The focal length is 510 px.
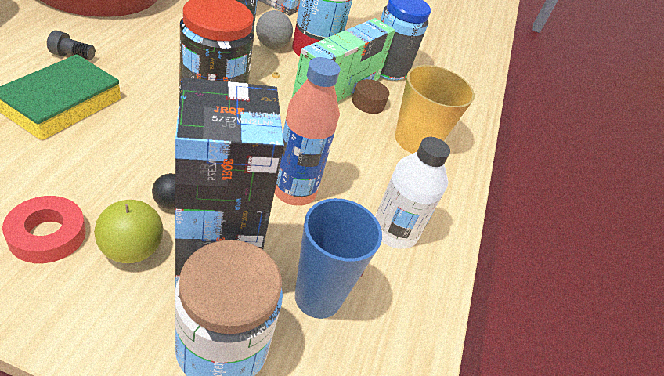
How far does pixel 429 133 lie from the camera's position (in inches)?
25.81

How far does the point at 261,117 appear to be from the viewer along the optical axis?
359mm

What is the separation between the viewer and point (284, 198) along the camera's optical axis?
1.884ft

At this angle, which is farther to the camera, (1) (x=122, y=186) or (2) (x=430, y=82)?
(2) (x=430, y=82)

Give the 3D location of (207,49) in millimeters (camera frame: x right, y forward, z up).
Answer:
(-136, 550, 150)

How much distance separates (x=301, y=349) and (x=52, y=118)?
0.372 meters

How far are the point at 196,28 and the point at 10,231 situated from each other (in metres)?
0.268

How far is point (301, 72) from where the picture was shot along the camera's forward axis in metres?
0.669

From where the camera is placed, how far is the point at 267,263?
38.7 centimetres

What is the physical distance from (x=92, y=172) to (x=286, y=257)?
0.230m

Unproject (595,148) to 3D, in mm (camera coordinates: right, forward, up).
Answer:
(1071, 2060, 161)

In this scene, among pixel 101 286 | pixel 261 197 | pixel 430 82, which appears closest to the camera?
pixel 261 197

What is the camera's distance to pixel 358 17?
0.931 m

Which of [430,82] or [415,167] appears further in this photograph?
[430,82]

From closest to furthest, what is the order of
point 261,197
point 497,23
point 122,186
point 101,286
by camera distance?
point 261,197, point 101,286, point 122,186, point 497,23

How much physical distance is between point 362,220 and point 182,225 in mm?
155

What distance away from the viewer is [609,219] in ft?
5.785

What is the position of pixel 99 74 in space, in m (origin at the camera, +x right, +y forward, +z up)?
(-0.282, 0.615, 0.137)

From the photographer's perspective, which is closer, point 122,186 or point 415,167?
point 415,167

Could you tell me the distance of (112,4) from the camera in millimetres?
732

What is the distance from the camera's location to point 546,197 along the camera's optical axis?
177.0cm

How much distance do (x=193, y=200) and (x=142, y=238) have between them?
0.112 meters

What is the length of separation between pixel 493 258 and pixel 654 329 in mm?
490
